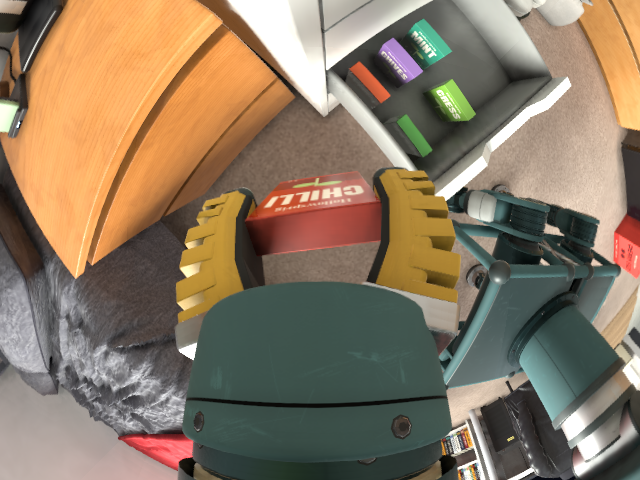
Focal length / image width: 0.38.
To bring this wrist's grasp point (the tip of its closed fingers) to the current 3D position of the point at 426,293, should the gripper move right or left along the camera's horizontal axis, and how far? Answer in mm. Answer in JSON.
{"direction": "right", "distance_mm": 30}

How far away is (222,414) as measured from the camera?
0.031 meters

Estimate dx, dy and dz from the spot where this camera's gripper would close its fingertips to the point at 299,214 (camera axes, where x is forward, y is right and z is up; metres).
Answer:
(-0.018, -0.006, -0.002)

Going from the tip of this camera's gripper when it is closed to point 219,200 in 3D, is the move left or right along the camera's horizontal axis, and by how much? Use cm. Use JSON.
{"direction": "left", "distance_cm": 4.5}

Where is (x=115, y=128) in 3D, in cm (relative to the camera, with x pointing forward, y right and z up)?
(16.1, -19.8, 10.8)

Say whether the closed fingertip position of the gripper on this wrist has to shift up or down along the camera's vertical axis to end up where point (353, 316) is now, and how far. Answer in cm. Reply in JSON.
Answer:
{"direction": "down", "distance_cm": 2.6}

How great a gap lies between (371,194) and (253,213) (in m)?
0.054

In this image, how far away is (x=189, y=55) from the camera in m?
0.152

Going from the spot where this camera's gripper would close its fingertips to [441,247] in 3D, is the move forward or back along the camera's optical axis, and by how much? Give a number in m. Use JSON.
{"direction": "back", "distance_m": 0.042}

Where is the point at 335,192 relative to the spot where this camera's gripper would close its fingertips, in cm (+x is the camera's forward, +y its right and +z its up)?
(0.3, 1.0, 1.1)

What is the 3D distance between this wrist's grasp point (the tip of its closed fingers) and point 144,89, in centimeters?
19.7

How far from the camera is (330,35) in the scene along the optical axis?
5.04 inches

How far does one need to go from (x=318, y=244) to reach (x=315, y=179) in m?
0.074

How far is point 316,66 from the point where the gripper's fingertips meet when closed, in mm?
148

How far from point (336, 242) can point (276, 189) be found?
0.227ft

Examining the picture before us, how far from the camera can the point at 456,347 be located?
0.465 meters

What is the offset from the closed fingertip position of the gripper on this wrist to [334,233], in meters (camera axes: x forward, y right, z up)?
(-0.015, 0.008, -0.010)

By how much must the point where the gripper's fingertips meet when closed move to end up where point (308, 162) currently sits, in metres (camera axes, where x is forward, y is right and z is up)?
(0.585, -0.032, 0.217)

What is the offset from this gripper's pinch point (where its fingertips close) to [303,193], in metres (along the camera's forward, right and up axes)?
(0.012, -0.007, 0.012)

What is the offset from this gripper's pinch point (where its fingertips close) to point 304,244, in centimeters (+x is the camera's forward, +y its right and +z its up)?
(-1.3, -0.4, -1.5)
